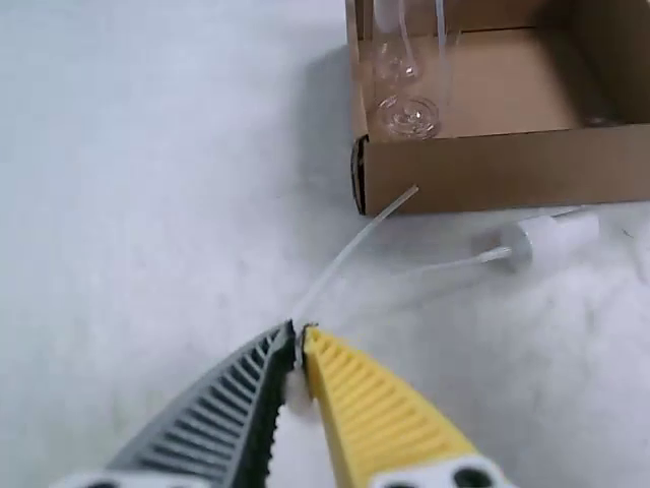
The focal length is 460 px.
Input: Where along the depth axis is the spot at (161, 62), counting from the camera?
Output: Around 32.3 cm
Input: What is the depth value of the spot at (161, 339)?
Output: Around 21.6 cm
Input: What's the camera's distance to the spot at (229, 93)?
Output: Around 30.6 cm
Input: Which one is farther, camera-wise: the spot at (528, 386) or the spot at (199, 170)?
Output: The spot at (199, 170)
